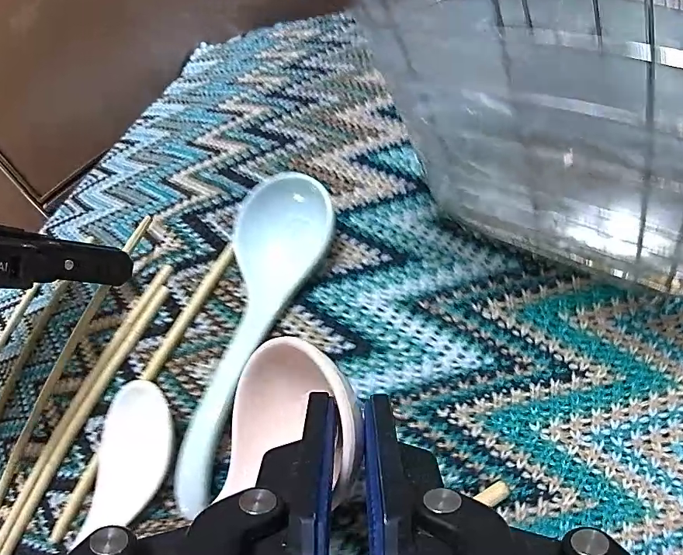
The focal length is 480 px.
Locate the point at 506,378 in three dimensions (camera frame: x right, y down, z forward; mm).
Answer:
(54, 33, 147)

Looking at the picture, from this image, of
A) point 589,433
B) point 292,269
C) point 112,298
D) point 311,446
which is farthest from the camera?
point 112,298

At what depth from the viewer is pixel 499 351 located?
0.505ft

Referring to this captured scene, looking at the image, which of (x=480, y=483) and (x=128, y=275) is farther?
(x=128, y=275)

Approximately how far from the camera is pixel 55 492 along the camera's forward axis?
184 millimetres

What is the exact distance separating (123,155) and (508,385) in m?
0.36

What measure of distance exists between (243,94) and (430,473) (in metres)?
0.32

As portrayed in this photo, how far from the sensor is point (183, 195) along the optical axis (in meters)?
0.29

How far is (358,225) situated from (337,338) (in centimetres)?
5.7

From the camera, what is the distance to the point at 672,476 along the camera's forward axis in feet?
0.35

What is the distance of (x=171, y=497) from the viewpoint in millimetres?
163

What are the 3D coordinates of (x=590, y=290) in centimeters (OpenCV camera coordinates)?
(8.8, 0.4, 15.3)

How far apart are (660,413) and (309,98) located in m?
0.27

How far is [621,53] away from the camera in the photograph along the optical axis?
0.08m

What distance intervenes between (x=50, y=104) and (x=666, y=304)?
56.0cm

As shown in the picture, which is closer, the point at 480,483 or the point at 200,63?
the point at 480,483

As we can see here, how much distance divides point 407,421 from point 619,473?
71 mm

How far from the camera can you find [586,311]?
0.489 ft

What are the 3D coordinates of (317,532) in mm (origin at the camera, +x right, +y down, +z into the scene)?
(-4, 44, 74)

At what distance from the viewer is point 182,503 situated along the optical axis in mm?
156

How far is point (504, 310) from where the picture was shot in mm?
162

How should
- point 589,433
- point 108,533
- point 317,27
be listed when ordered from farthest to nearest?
point 317,27, point 589,433, point 108,533

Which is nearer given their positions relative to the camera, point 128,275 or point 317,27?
point 128,275
